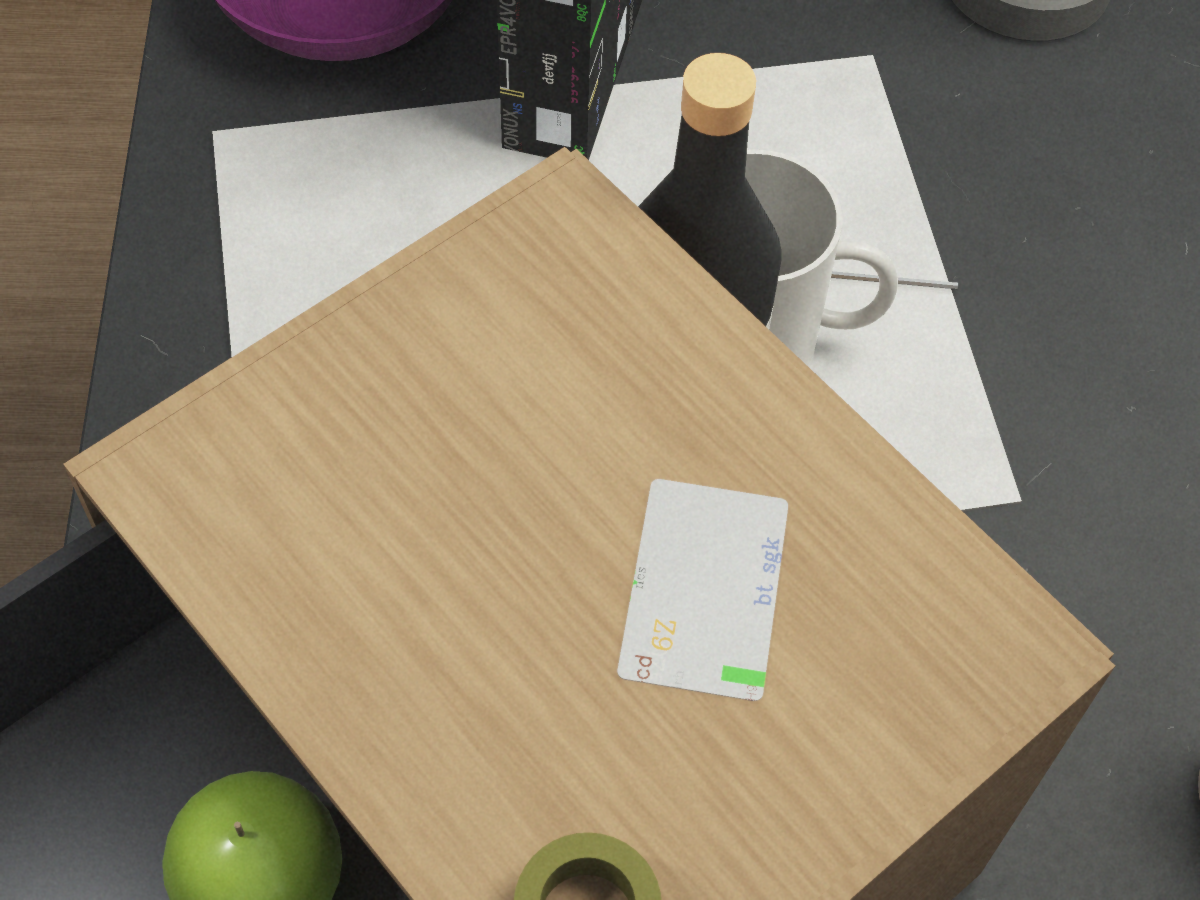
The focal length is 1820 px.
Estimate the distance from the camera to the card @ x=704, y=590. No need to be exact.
about 27 inches

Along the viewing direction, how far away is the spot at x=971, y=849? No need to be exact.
about 31 inches

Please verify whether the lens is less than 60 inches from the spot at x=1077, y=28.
yes

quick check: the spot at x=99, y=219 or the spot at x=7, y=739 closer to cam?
the spot at x=7, y=739

